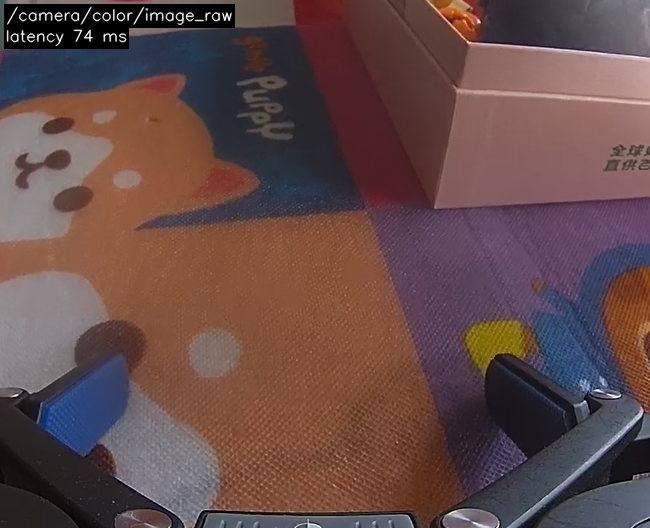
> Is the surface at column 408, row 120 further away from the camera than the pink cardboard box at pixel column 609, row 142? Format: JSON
{"value": true}
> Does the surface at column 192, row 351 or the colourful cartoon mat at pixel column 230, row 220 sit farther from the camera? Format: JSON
{"value": "colourful cartoon mat at pixel column 230, row 220"}
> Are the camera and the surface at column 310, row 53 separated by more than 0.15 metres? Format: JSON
{"value": true}
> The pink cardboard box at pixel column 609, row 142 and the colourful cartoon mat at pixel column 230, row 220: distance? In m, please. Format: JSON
{"value_m": 0.148}
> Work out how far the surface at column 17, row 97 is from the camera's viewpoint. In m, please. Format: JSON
{"value_m": 0.268}
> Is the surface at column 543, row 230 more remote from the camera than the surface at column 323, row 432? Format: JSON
{"value": true}
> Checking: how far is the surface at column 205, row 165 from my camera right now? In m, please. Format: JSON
{"value_m": 0.225}
